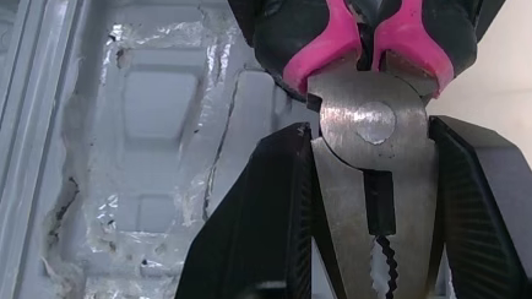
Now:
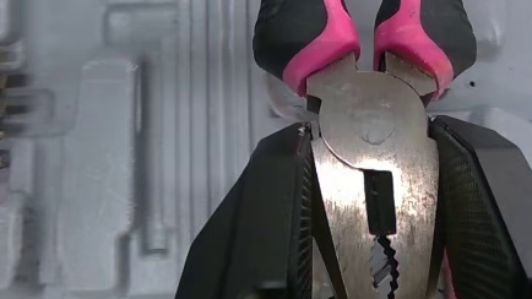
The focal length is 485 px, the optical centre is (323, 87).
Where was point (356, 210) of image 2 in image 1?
moved
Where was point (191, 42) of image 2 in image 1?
out of view
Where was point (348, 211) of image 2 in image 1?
moved
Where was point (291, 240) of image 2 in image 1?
on the gripper
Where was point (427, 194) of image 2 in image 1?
moved
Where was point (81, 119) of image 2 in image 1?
out of view
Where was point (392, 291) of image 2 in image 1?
moved
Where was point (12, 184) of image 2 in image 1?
out of view
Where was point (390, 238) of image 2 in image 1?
moved
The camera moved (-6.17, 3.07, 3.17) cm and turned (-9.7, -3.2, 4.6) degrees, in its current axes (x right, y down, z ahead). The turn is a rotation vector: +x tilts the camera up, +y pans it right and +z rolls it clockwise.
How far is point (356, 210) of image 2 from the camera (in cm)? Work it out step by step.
In image 1: it moved, so can't triangulate
Estimated depth ≈ 8.6 cm
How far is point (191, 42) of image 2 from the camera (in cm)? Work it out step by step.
In image 1: out of view, so can't triangulate
Estimated depth ≈ 14.3 cm
